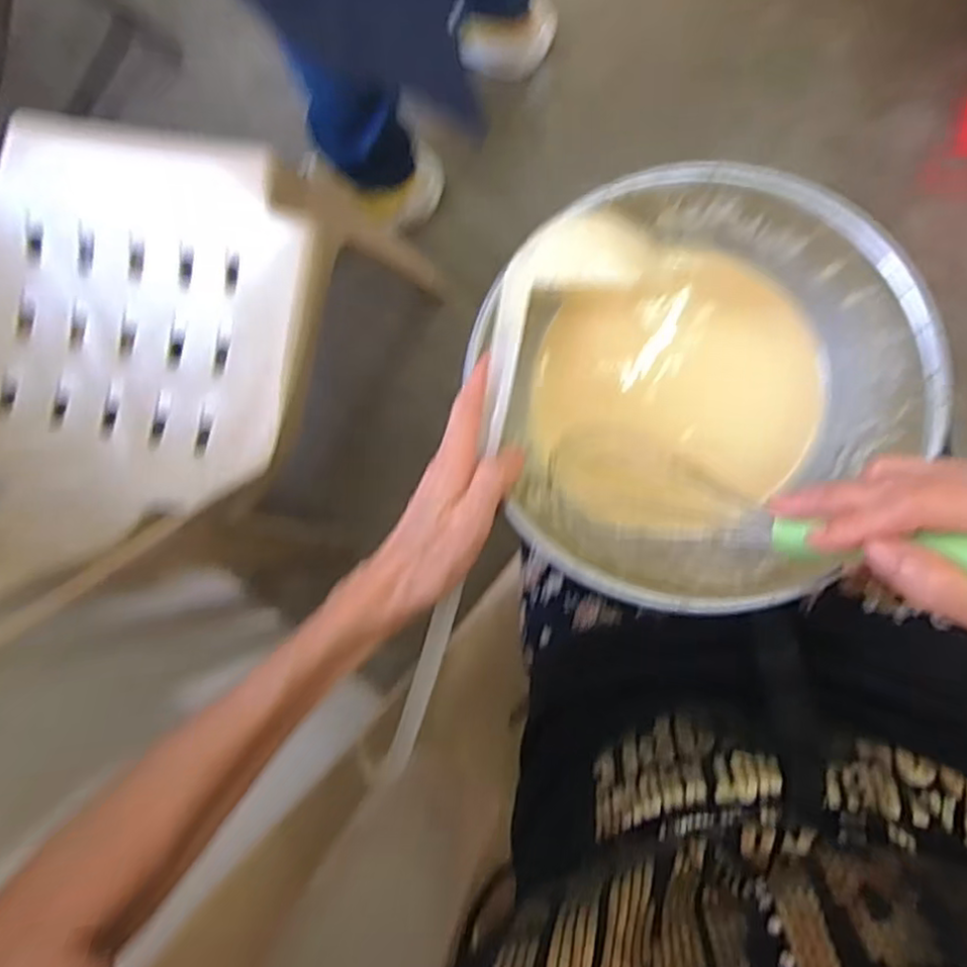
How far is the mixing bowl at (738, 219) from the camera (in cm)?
39.6
